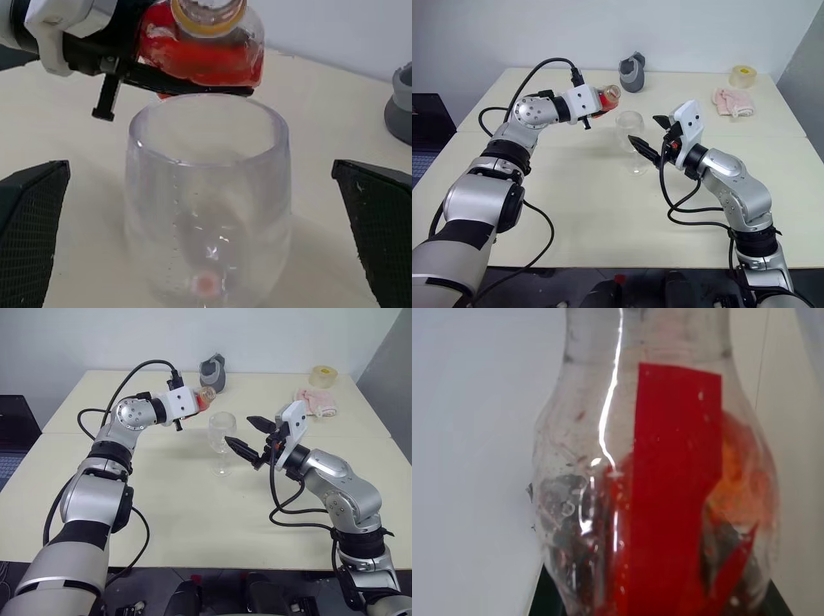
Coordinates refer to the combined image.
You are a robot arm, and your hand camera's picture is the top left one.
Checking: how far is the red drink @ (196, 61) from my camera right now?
about 7.7 inches

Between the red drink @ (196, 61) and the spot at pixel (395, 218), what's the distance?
about 5.2 inches

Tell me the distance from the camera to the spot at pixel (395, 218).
about 3.3 inches

